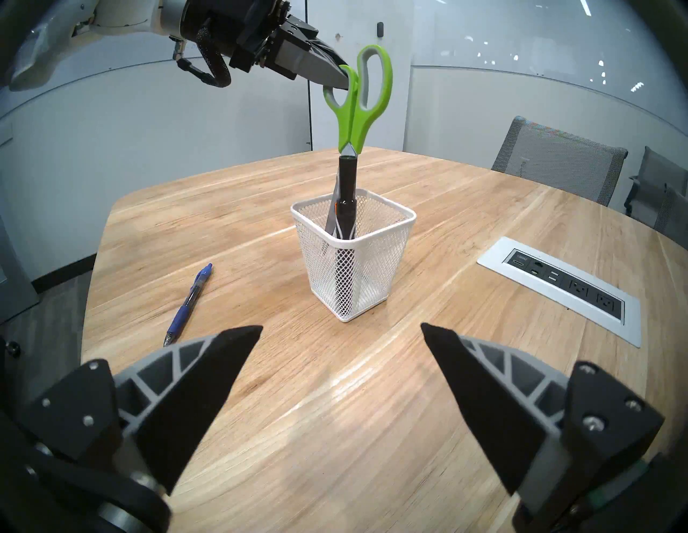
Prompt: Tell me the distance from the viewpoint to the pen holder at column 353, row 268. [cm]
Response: 22.5

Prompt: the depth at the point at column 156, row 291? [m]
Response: 0.316

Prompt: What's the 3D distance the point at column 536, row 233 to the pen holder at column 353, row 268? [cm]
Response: 42.9

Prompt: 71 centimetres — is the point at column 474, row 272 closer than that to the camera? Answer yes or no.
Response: yes

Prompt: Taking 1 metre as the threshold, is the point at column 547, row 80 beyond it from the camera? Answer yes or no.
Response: yes

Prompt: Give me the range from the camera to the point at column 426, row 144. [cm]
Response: 271.8

